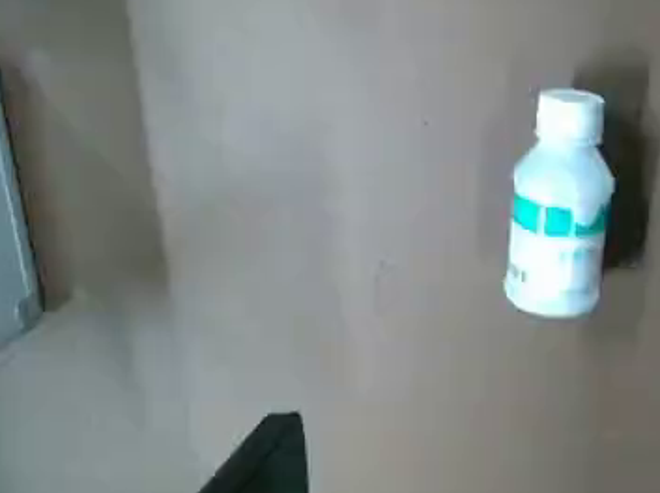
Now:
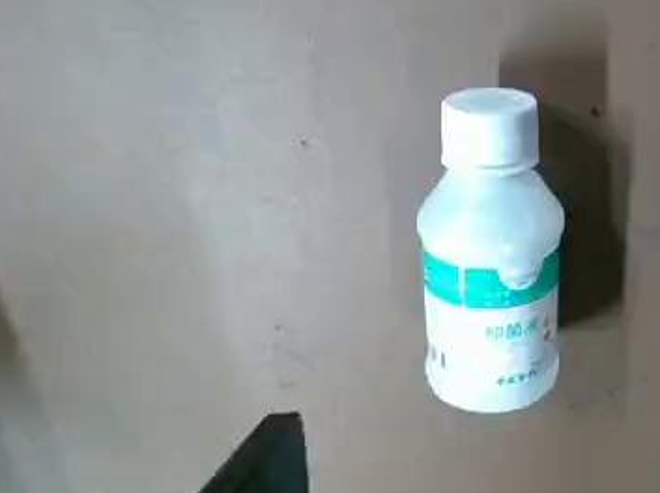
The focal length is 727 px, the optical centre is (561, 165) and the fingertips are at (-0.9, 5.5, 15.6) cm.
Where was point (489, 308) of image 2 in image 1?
[561, 236]
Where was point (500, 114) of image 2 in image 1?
[584, 105]
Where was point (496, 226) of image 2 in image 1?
[572, 180]
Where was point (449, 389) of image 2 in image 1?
[522, 297]
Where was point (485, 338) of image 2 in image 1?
[556, 259]
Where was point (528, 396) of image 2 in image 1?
[580, 306]
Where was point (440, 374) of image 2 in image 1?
[516, 286]
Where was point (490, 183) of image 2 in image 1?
[570, 150]
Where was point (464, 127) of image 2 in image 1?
[557, 110]
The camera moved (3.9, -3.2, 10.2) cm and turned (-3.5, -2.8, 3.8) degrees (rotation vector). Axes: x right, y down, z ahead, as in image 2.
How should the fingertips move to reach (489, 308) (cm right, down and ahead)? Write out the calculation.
Same point in image 1: (561, 236)
Lens distortion: small
Without the rotation = (561, 236) rotated by (3.5, 2.8, -3.8) degrees = (600, 190)
Shift in y = 190 - 308 = -118 px
Pixels from centre = 190 - 165 = 25 px
Depth = (focal length * move down - pixels from centre * move ahead) / shift = (727 * (-3.2) - 25 * 10.2) / (-118) = (-2326.4 - 255) / (-118) = -2581.4 / (-118) = 21.9 cm
Right of the camera = (x - centre x) * depth / focal length = (489 - 561) * 21.9 / 727 = -2.2 cm
Down from the camera = (y - centre y) * depth / focal length = (308 - 165) * 21.9 / 727 = 4.3 cm
Offset = (right, down, depth) - fingertips = (-2.2, 4.3, 21.9) - (-0.9, 5.5, 15.6) = (-1.3, -1.2, 6.3) cm
Is that point where the fingertips would close? no
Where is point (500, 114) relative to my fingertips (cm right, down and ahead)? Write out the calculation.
Same point in image 1: (584, 105)
Lens distortion: small
Without the rotation = (584, 105) rotated by (3.5, 2.8, -3.8) degrees = (614, 57)
Shift in x = 614 - 500 = 114 px
Pixels from centre = 614 - 561 = 53 px
Depth = (focal length * move right - pixels from centre * move ahead) / shift = (727 * 3.9 - 53 * 10.2) / 114 = (2835.3 - 540.6) / 114 = 2294.7 / 114 = 20.1 cm
Right of the camera = (x - centre x) * depth / focal length = (500 - 561) * 20.1 / 727 = -1.7 cm
Down from the camera = (y - centre y) * depth / focal length = (114 - 165) * 20.1 / 727 = -1.4 cm
Offset = (right, down, depth) - fingertips = (-1.7, -1.4, 20.1) - (-0.9, 5.5, 15.6) = (-0.8, -6.9, 4.5) cm
Is that point where the fingertips would close? no
